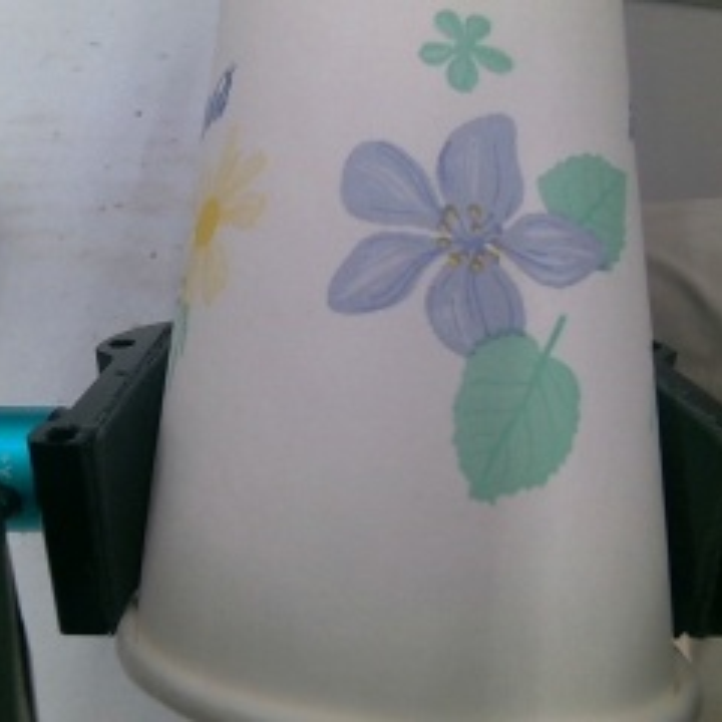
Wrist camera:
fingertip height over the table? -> Approx. 11.7 cm.
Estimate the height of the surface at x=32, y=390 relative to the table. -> Approx. 0.0 cm.
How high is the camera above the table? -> Approx. 22.6 cm.
